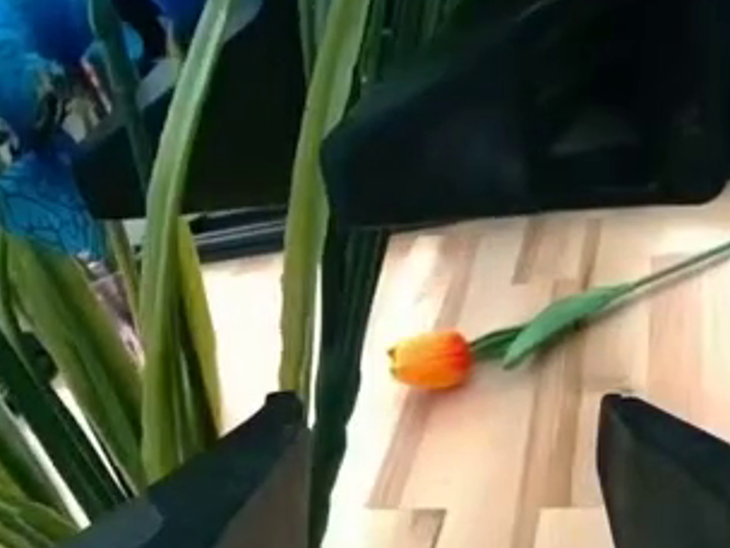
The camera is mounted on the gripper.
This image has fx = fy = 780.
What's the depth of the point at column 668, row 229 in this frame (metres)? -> About 0.491 m.
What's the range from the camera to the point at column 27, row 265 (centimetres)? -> About 11.3 cm.
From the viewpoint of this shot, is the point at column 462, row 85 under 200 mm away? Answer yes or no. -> Yes.
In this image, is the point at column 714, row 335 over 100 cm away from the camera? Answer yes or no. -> No.
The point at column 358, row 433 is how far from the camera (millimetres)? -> About 427 mm.
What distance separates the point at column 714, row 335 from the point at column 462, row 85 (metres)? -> About 0.341 m.
